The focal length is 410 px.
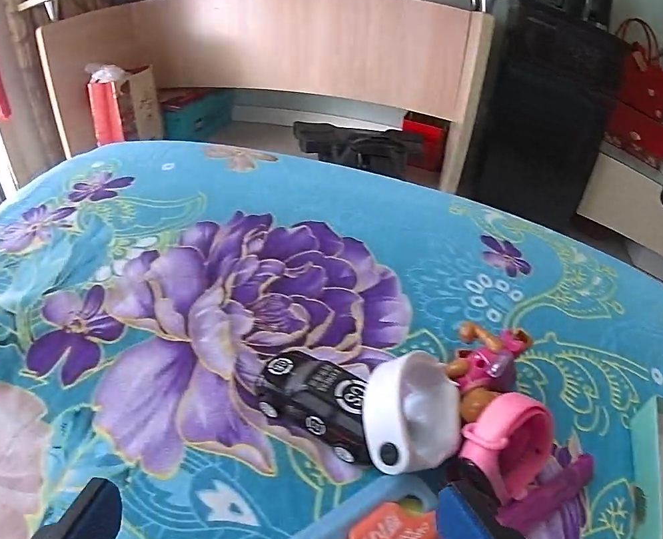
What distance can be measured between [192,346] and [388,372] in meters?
0.112

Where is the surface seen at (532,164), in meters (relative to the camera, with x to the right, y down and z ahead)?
(0.600, -0.342, 1.101)

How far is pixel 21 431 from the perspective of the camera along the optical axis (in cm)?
15.9

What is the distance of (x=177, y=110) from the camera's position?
1320 millimetres

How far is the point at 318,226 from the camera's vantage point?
31.5cm

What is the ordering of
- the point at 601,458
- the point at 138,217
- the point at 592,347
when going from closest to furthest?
the point at 601,458 < the point at 592,347 < the point at 138,217

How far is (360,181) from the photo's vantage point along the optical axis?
1.246ft

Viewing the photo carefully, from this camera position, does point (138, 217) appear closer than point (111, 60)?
Yes

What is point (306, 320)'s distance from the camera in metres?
0.242

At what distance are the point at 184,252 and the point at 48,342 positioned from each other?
0.114 m

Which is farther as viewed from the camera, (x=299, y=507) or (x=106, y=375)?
(x=106, y=375)

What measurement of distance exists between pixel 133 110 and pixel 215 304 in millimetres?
1189

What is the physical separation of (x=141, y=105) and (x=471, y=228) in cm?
122.0

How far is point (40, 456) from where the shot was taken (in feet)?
0.494

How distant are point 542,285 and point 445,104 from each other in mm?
1136

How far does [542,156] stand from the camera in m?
1.076

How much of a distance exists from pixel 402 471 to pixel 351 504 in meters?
0.025

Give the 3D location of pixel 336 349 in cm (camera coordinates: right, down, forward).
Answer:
(0.3, 4.5, 22.8)

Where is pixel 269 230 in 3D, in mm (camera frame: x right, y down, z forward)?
(-46, -30, 306)

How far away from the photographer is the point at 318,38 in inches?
47.85

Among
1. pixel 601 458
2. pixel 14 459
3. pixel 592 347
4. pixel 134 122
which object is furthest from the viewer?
pixel 134 122

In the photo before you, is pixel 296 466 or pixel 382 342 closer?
pixel 296 466

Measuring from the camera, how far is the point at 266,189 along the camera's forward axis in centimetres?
35.3
